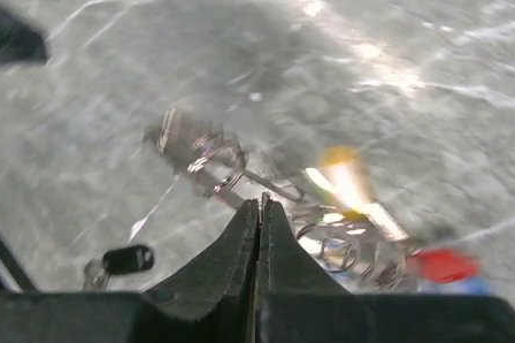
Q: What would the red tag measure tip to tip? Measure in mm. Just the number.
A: 34
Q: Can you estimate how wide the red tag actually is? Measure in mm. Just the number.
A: 20
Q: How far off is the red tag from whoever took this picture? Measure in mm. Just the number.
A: 266
